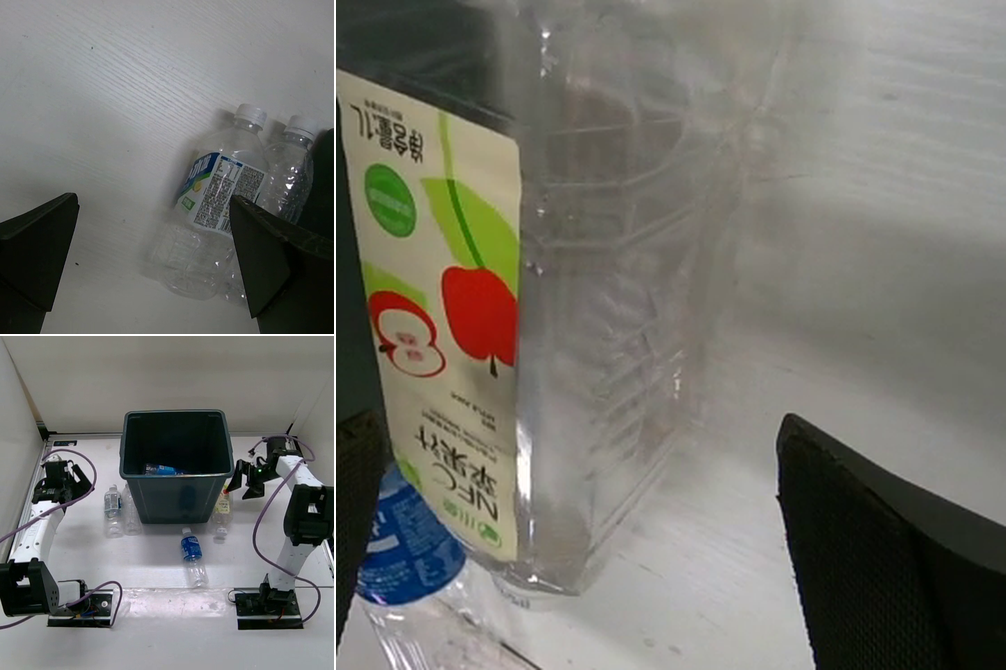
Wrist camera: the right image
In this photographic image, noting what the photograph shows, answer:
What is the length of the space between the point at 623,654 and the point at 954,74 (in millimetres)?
316

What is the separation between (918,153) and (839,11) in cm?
3.7

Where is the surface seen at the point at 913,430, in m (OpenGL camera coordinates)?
(0.069, -0.027, -0.206)

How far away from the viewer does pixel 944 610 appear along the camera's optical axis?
0.076 meters

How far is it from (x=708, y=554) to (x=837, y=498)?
0.186 metres

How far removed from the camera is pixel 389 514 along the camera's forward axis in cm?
32.3

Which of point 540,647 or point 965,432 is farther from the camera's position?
point 540,647

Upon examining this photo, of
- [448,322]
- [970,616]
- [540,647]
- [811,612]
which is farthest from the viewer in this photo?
[540,647]

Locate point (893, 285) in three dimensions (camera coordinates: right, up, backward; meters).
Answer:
(0.057, 0.013, -0.188)

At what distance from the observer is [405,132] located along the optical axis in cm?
13.6

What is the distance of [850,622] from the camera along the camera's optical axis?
0.105 meters

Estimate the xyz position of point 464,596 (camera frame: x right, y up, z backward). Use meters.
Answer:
(-0.128, -0.162, -0.420)

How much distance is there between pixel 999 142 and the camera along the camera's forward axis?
0.523ft

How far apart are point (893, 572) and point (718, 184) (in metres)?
0.132

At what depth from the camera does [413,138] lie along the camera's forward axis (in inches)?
5.32

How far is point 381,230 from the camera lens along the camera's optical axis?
6.05 inches

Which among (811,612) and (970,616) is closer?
(970,616)

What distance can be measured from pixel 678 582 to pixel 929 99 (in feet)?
0.725

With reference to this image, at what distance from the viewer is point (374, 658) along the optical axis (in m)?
0.622

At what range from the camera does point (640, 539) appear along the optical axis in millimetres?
305

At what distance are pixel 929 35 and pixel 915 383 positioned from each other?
0.293ft

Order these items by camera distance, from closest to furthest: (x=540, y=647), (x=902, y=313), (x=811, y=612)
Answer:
(x=811, y=612) → (x=902, y=313) → (x=540, y=647)

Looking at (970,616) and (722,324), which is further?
(722,324)
